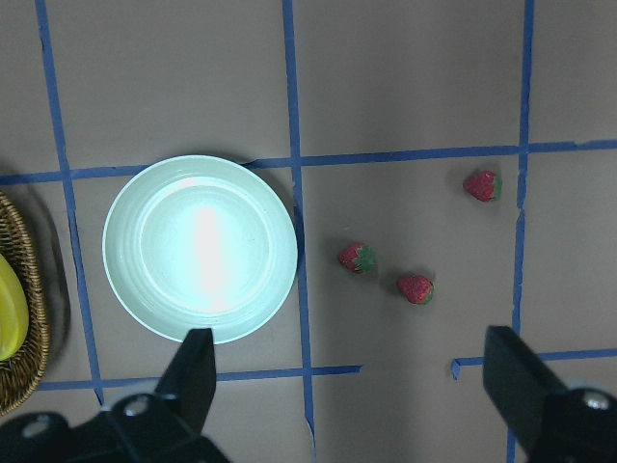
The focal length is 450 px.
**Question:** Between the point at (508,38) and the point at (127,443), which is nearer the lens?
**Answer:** The point at (127,443).

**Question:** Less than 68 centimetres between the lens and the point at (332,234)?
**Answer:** Yes.

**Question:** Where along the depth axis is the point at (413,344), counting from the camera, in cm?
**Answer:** 51.1 centimetres.

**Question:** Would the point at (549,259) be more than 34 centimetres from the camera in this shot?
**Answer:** Yes.

